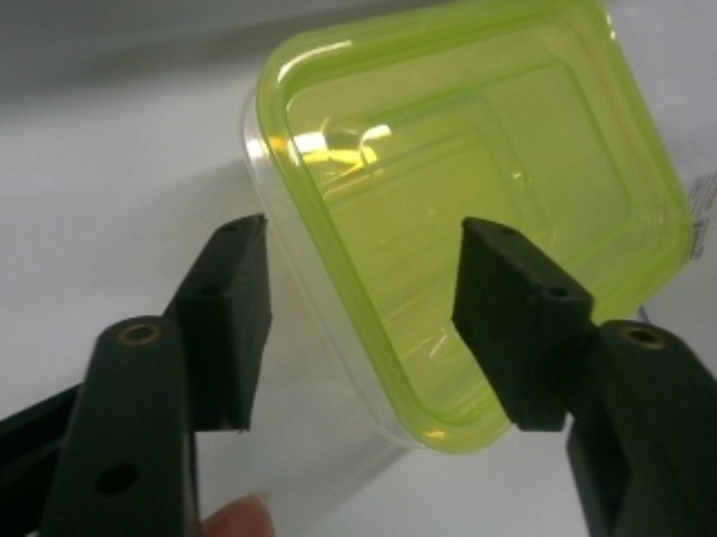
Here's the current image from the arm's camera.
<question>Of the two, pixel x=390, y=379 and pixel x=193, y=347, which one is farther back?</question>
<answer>pixel x=390, y=379</answer>
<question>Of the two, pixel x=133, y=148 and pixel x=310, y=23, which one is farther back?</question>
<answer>pixel x=310, y=23</answer>
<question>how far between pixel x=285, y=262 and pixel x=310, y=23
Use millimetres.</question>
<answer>about 94 millimetres</answer>
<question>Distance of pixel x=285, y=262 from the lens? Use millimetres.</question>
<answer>about 158 millimetres</answer>
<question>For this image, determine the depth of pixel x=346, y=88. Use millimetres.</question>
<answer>about 170 millimetres</answer>
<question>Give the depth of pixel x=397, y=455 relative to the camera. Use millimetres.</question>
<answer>about 167 millimetres</answer>
